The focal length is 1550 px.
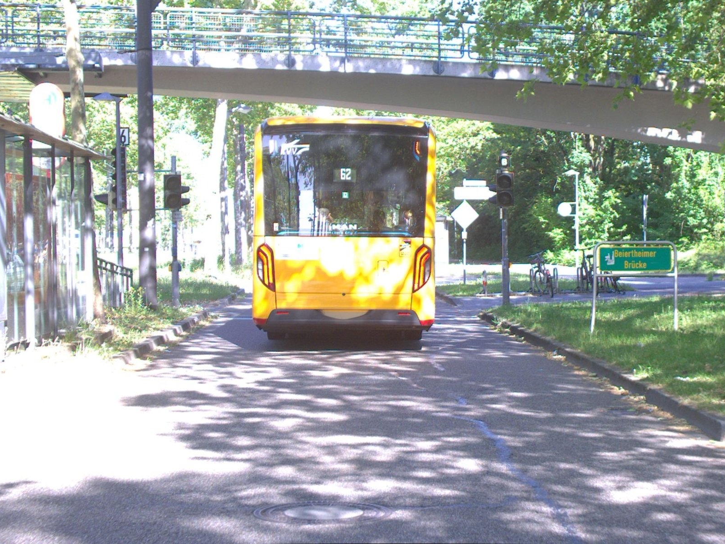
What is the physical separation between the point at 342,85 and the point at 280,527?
1111 inches

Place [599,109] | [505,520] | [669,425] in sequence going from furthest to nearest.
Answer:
[599,109] → [669,425] → [505,520]

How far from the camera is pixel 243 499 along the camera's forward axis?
9103 mm

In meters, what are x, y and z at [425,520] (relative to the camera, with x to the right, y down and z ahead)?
(0.35, 1.35, 8.49)

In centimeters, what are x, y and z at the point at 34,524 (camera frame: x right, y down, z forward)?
(-174, 133, 826)

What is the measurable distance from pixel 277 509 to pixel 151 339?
41.3 feet

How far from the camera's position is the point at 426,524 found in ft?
28.0

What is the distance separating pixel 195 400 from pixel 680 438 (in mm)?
4931

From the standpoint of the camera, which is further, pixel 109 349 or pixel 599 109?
pixel 599 109

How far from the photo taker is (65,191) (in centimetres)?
1842

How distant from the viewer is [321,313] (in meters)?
20.8

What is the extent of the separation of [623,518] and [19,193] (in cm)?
887

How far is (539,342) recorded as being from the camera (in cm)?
2325

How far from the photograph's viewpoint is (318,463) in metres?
10.7

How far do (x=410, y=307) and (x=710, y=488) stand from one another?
11.4 meters

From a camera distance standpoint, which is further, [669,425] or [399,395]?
[399,395]

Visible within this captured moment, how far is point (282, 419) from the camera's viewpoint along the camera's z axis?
43.3 ft

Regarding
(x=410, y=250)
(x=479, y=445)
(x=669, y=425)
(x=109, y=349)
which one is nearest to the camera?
(x=479, y=445)

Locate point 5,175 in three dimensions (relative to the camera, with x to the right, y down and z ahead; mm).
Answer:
(-3446, -923, 15022)

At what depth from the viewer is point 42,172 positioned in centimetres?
1697

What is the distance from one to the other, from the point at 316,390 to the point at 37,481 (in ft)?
20.6

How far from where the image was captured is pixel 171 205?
34493 mm

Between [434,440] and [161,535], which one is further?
[434,440]
